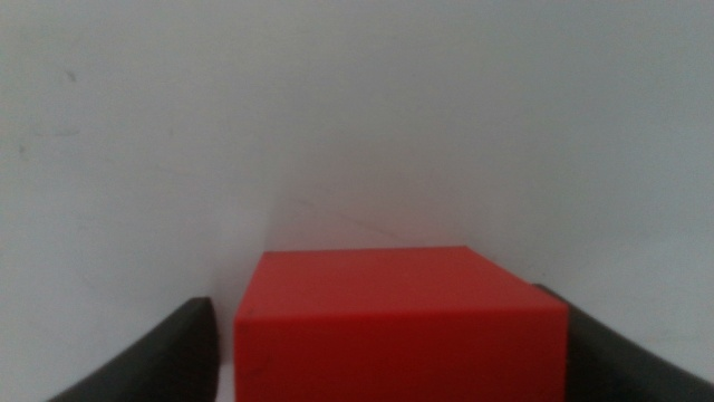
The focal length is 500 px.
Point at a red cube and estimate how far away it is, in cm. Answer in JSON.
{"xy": [398, 324], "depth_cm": 8.3}
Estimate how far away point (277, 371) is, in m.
0.081
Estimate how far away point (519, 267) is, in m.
0.130
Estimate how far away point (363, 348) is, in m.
0.083
